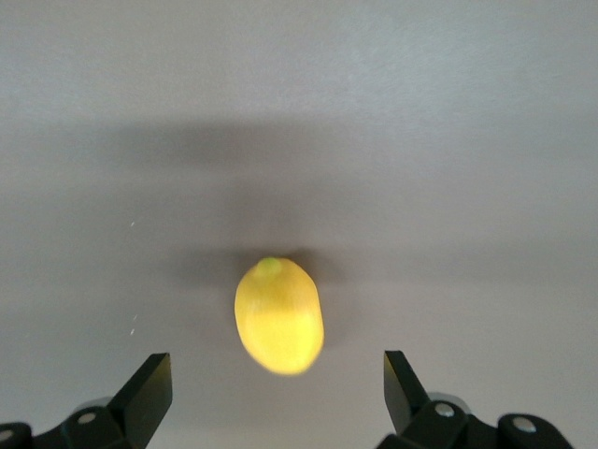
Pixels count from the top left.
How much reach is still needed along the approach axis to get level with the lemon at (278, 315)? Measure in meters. That'd be 0.075 meters.
